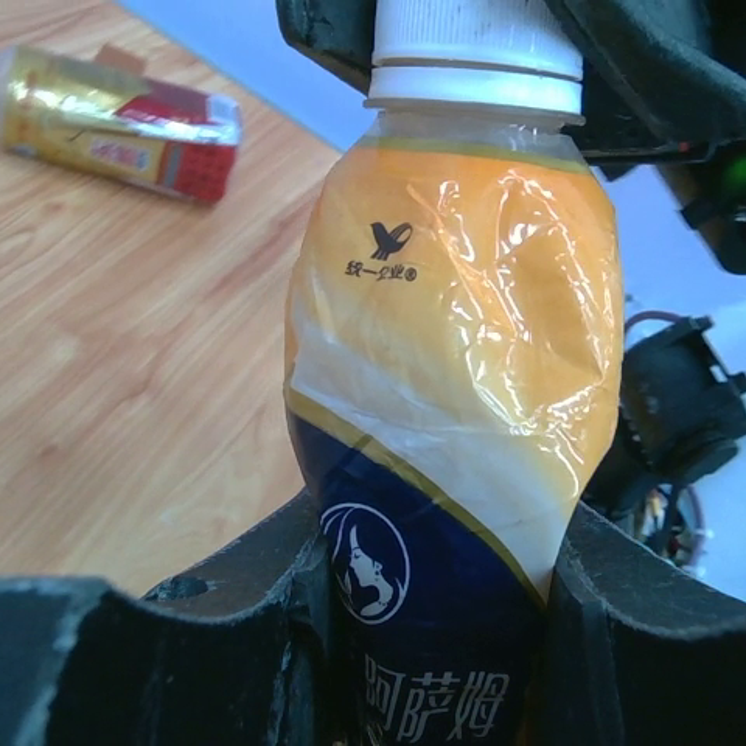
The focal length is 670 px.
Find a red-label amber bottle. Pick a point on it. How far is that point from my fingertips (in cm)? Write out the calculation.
Where the fingertips would meet: at (440, 458), depth ≈ 14.9 cm
Red-label amber bottle: at (111, 125), depth ≈ 42.4 cm
Ahead = object depth - fingertip depth = 42.4 - 14.9 = 27.5 cm
Right of the fingertips ≈ -21.2 cm
Down from the fingertips ≈ -17.9 cm
Total distance = √(ahead² + right² + down²) = √(27.5² + (-21.2)² + (-17.9)²) = 39.1 cm
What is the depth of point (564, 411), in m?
0.08
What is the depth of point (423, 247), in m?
0.08
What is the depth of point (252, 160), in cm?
56.3
